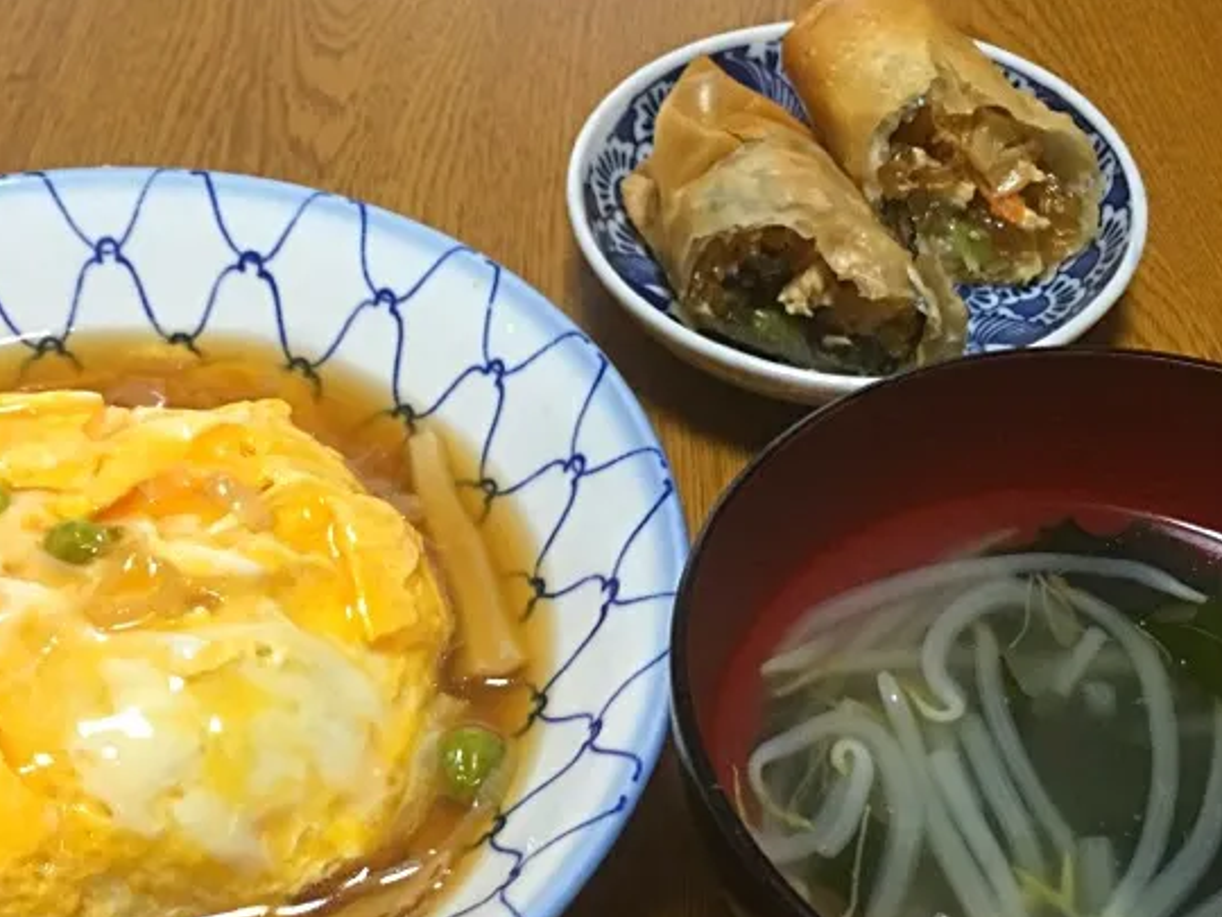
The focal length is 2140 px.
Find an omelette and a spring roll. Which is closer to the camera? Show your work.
Omelette: pixel (48, 696), depth ≈ 30.5 cm
Spring roll: pixel (779, 238), depth ≈ 38.6 cm
Compare the depths: 30.5 < 38.6
Closer: omelette
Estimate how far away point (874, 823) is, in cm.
29.6
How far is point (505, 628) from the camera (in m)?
0.34
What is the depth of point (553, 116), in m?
0.45
